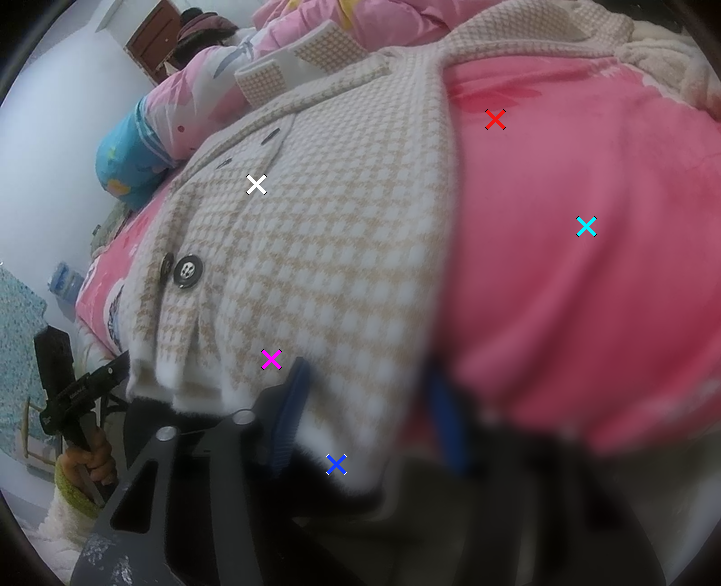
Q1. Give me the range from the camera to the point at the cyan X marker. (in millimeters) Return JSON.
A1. {"estimate_mm": 99}

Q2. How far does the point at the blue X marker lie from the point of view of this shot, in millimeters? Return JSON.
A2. {"estimate_mm": 104}

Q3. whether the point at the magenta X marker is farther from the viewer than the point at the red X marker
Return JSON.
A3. {"estimate": false}

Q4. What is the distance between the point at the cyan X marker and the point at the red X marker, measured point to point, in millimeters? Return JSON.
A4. {"estimate_mm": 117}

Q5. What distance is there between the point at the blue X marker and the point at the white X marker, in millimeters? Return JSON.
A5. {"estimate_mm": 236}

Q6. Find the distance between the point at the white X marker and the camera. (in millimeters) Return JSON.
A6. {"estimate_mm": 229}

